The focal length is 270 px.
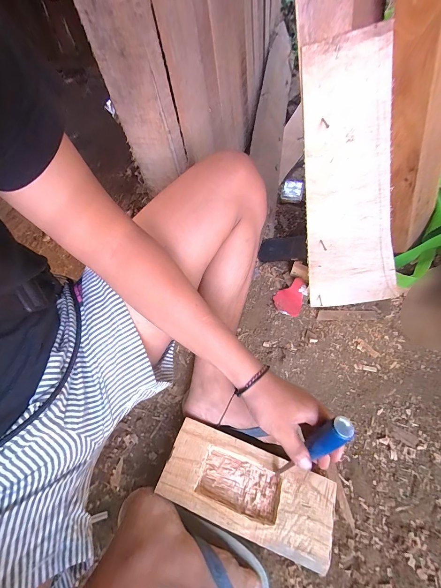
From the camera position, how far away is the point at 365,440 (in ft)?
1.66

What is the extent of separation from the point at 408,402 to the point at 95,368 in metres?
0.57

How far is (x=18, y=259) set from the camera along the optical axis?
283 millimetres

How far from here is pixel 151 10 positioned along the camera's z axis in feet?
1.25

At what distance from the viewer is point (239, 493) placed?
435mm

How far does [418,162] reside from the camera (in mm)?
524

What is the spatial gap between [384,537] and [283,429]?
343mm

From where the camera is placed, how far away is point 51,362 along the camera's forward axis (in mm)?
280

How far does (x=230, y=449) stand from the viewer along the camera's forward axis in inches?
17.74

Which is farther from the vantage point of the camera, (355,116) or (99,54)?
(99,54)

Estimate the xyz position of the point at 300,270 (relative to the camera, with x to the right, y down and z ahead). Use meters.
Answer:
(0.198, -0.058, 0.673)

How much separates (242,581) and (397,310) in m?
0.60

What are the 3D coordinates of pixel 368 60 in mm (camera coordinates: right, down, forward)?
(182, -288, 335)

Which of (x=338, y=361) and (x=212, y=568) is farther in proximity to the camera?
(x=338, y=361)

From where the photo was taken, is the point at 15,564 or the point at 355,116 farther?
the point at 355,116

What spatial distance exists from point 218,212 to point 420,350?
53.4cm

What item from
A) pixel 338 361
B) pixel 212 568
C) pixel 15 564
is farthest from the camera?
pixel 338 361

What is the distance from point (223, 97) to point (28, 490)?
0.79 m

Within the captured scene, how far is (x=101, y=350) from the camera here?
0.34 metres

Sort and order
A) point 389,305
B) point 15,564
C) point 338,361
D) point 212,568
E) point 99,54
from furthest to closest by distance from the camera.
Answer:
point 389,305 → point 338,361 → point 99,54 → point 212,568 → point 15,564

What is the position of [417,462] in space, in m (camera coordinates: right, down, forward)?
(0.348, 0.298, 0.480)

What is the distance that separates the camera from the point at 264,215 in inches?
16.06

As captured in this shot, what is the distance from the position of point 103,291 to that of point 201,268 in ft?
0.45
